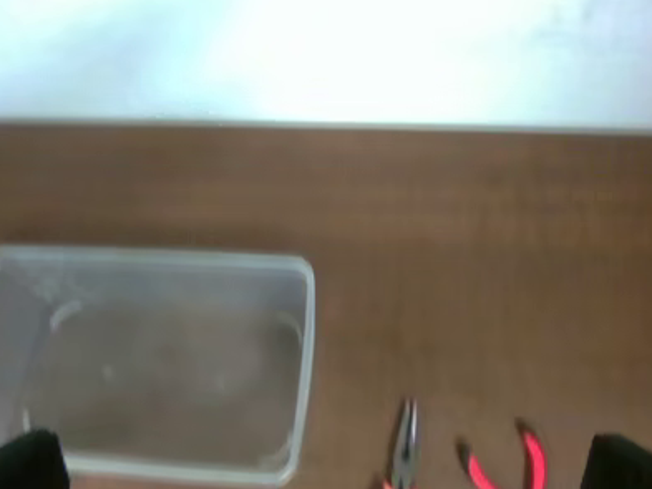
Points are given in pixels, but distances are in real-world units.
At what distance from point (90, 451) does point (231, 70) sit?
0.422 m

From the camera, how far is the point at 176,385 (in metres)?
0.534

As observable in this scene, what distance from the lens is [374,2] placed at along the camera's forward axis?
1.665 feet

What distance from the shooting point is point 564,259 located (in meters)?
0.562

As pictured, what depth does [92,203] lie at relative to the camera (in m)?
0.642

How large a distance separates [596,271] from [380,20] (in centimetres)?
33.3

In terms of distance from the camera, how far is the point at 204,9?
53.3 centimetres

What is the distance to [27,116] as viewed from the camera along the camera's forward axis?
70.9 cm

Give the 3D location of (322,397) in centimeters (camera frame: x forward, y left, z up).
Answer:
(51.8, 0.3, -14.8)

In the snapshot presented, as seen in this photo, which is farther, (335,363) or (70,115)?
(70,115)

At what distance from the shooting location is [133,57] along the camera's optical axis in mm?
598

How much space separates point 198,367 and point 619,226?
466mm

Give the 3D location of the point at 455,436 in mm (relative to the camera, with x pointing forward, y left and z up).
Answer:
(492, -120, -178)

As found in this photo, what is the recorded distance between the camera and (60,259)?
1.736 feet

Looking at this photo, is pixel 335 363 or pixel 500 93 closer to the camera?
pixel 335 363

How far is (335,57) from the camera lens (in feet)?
1.877

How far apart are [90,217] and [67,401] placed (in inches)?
8.44

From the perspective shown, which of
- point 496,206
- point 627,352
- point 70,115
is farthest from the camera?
point 70,115

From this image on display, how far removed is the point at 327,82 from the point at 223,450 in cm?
40.2

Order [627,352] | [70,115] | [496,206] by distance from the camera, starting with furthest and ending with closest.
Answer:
[70,115] → [496,206] → [627,352]

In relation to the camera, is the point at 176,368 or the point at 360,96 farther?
the point at 360,96

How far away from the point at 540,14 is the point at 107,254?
46.9cm

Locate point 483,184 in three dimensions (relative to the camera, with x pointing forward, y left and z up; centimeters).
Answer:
(60.9, -17.7, 6.7)
